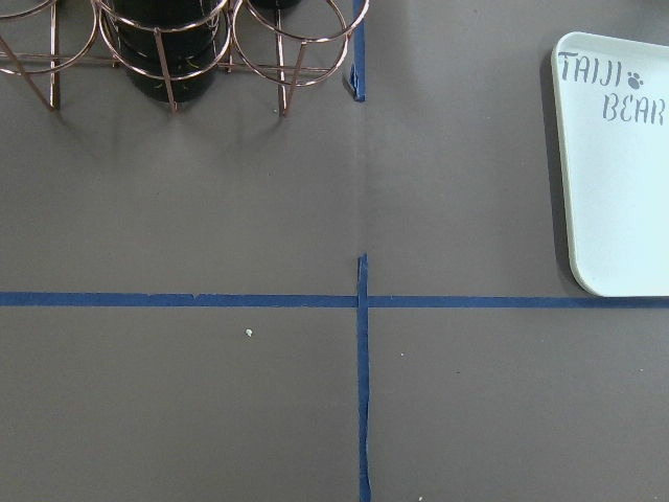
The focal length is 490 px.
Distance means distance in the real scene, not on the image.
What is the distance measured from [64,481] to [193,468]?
0.281 feet

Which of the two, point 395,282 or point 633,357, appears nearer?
point 395,282

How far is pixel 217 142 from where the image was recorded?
0.392 meters

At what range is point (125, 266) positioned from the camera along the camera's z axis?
0.361 meters

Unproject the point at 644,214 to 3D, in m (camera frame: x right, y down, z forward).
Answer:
(0.313, -0.039, 0.490)

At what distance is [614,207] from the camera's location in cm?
48.2

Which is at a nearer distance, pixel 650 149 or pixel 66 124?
pixel 66 124

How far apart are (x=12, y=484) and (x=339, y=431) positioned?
8.98 inches

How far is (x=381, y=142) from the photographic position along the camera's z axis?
0.429 m

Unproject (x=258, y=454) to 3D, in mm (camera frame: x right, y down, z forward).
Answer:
(-57, 151, 365)

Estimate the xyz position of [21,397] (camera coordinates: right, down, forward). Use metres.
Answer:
(-0.215, 0.099, 0.332)

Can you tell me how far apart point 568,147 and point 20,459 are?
522 mm

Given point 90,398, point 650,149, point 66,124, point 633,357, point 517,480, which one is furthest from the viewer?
point 650,149

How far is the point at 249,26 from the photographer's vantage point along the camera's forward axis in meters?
0.413

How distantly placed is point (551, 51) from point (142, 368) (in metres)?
0.481

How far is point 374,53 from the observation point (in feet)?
1.445

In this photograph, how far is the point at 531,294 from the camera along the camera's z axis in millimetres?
445

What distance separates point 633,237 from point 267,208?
0.364 metres

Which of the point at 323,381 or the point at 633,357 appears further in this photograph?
the point at 633,357

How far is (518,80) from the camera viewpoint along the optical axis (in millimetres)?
477

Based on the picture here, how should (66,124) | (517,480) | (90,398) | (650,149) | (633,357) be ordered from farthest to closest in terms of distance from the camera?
(650,149), (633,357), (517,480), (66,124), (90,398)

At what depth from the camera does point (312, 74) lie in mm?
422

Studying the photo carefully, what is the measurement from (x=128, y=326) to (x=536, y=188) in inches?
14.88
